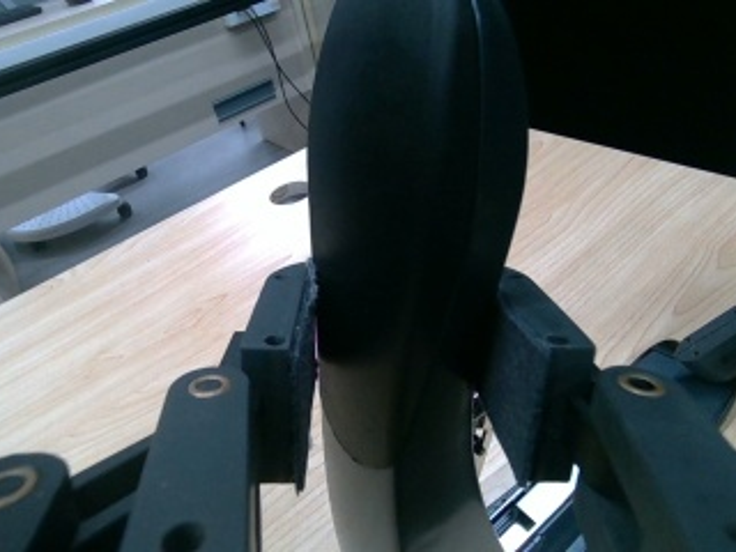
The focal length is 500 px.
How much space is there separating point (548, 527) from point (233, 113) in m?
1.59

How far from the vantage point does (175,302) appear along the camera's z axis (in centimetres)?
44.3

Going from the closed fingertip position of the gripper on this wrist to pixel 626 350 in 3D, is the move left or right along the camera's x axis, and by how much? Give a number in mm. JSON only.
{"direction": "right", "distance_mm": 160}

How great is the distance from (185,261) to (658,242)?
419 mm

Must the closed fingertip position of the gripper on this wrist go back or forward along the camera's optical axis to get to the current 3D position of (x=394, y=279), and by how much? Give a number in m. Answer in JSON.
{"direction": "back", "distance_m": 0.033}

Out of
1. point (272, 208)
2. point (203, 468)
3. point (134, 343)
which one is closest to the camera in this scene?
point (203, 468)

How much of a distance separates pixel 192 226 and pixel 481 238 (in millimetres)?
516

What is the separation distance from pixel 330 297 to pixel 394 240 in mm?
22

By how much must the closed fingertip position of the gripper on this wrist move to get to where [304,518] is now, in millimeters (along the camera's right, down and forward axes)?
(-39, 127, 160)

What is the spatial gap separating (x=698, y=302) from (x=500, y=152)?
1.099 feet

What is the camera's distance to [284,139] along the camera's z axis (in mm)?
2036

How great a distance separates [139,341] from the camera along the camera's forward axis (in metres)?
0.41

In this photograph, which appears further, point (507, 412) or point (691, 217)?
point (691, 217)

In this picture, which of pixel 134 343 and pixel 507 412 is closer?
pixel 507 412

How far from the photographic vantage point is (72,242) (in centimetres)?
177.5

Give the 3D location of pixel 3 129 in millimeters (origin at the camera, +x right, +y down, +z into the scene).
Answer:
(-914, -366, 1194)

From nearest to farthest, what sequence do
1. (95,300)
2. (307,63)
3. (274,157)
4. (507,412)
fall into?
(507,412) → (95,300) → (307,63) → (274,157)

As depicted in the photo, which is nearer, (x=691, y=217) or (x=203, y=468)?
(x=203, y=468)

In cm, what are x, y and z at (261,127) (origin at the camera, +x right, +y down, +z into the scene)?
(-47.3, -65.2, 217.1)

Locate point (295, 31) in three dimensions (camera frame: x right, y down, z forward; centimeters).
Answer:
(-22.9, -76.8, 154.9)

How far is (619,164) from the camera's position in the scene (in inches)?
19.15

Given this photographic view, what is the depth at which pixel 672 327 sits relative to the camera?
0.33 metres

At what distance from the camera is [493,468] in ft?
0.92

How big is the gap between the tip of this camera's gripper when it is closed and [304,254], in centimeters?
35.9

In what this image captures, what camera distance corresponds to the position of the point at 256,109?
161.7cm

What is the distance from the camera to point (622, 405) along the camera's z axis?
0.07 metres

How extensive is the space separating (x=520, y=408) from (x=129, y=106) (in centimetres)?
155.8
